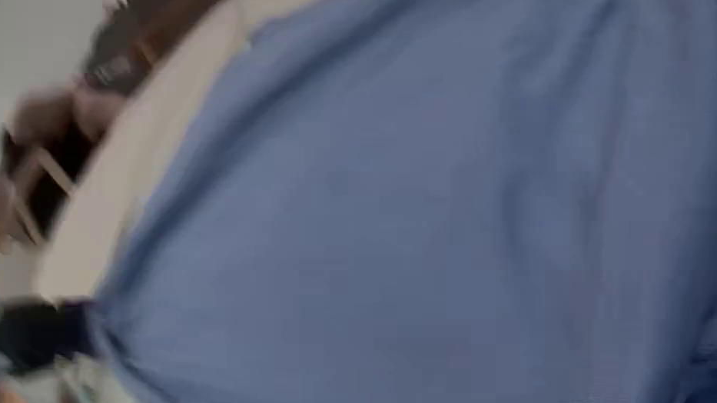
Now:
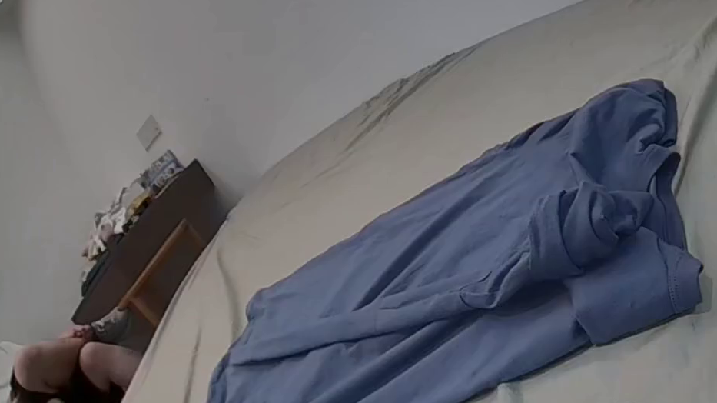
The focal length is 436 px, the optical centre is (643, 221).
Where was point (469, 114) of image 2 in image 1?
out of view
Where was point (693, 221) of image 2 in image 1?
out of view
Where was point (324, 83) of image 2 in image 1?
out of view
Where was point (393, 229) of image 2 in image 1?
out of view
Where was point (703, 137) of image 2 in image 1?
out of view
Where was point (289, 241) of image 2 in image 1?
out of view
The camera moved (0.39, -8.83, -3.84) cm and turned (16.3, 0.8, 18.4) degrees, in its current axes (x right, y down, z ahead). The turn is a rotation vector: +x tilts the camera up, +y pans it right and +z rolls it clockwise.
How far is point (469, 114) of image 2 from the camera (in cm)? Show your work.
Same point in image 1: out of view, so can't triangulate
Depth ≈ 70.9 cm
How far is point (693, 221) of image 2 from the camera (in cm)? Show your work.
Same point in image 1: out of view, so can't triangulate
Depth ≈ 32.6 cm
